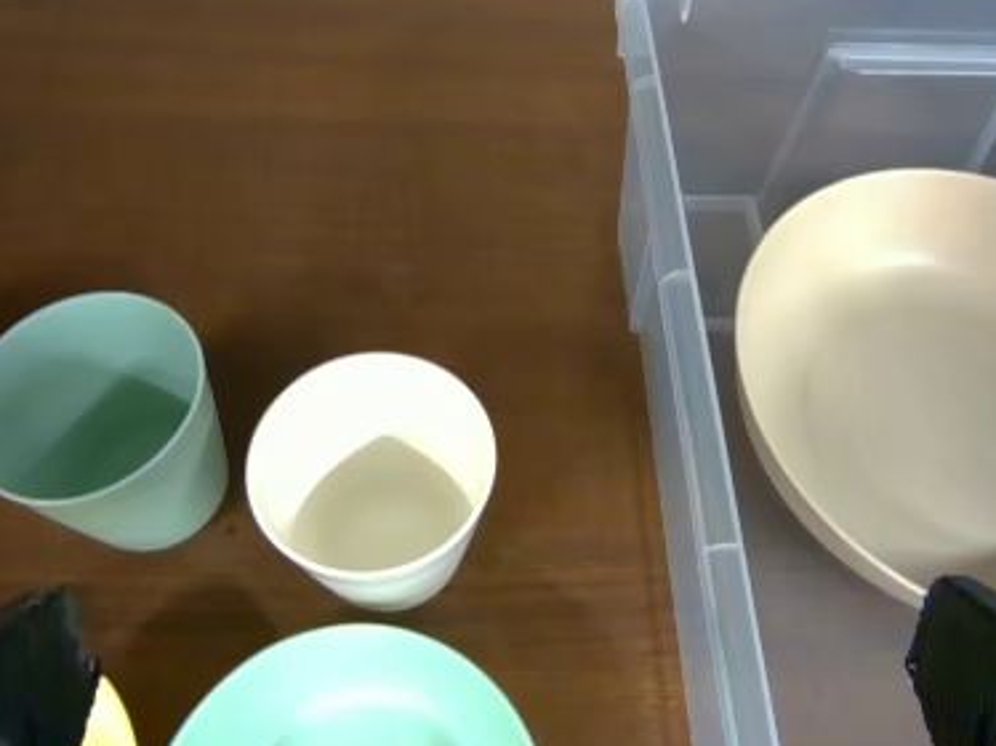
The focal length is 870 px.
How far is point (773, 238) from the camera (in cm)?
34.1
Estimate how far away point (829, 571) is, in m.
0.34
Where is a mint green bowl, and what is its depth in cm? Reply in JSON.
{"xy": [358, 715], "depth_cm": 30.3}
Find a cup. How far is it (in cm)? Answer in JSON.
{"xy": [376, 443], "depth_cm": 33.6}
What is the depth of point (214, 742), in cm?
26.9
